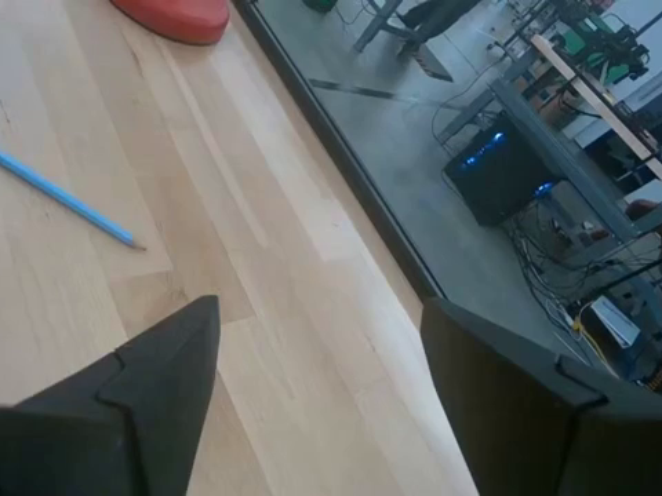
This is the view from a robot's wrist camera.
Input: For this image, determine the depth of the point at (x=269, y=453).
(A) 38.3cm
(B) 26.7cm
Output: B
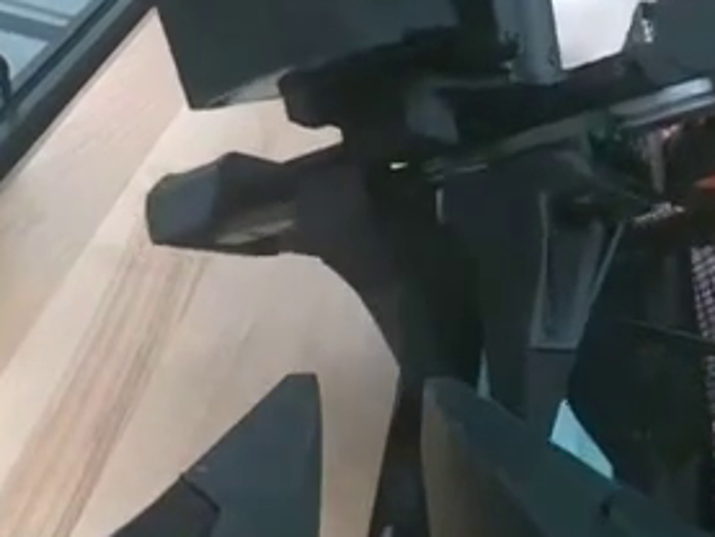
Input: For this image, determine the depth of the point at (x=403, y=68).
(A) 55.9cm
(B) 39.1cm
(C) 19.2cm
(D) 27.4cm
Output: C
